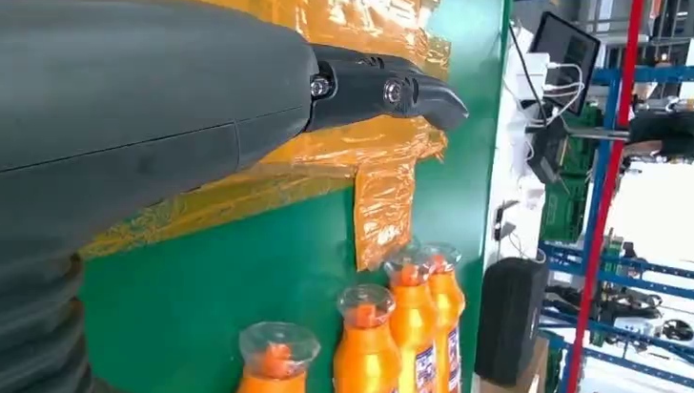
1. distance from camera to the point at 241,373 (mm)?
In camera coordinates, the point at 241,373 has a depth of 343 mm.
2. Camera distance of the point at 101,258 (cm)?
Relative to the camera, the point at 101,258 sits at a depth of 24.2 cm.
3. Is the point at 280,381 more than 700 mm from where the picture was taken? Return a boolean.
false
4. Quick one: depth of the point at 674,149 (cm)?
The estimated depth of the point at 674,149 from the camera is 281.6 cm.
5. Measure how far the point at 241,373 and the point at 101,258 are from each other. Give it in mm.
The point at 241,373 and the point at 101,258 are 162 mm apart.
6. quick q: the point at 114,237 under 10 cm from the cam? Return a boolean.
false
